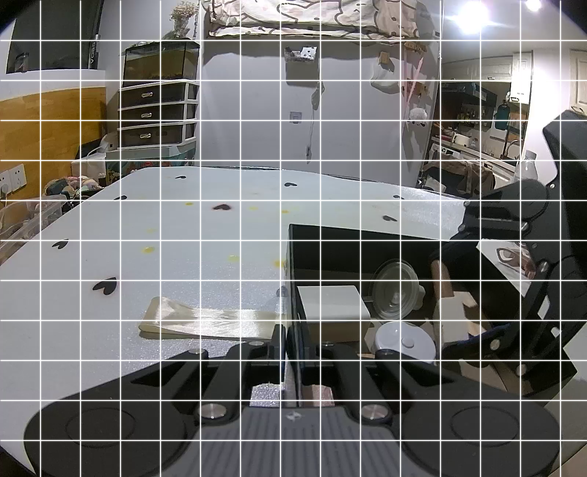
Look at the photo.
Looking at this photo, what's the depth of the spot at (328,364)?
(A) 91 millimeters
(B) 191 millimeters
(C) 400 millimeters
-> (A) 91 millimeters
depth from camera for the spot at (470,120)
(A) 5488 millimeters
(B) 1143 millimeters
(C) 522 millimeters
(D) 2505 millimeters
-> (D) 2505 millimeters
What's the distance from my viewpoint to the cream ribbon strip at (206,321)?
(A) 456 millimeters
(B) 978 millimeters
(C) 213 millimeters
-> (C) 213 millimeters
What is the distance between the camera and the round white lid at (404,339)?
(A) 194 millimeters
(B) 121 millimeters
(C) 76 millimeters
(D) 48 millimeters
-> (A) 194 millimeters
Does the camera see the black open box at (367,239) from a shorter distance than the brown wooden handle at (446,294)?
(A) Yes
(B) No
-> (B) No
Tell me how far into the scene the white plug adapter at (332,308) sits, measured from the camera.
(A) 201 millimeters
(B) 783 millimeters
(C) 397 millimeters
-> (A) 201 millimeters
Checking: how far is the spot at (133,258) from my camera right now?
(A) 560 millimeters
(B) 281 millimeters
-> (B) 281 millimeters
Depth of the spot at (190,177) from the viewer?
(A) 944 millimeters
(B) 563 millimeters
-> (B) 563 millimeters
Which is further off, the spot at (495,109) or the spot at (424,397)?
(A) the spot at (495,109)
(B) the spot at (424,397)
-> (A) the spot at (495,109)
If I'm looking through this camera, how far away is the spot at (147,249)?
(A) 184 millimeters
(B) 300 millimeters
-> (B) 300 millimeters
